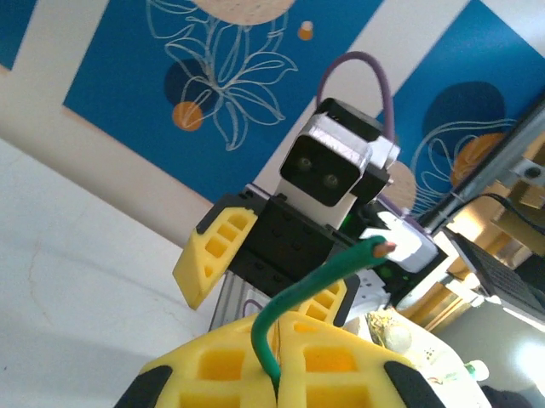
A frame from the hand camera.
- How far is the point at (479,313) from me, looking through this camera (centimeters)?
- Around 156.9 centimeters
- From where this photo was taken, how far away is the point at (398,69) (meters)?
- Around 0.638 meters
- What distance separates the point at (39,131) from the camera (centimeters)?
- Around 70.9 centimeters
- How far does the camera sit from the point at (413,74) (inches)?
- Around 25.2 inches
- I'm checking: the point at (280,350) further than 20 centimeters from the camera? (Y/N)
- N
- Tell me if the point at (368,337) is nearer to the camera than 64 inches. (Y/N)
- Y
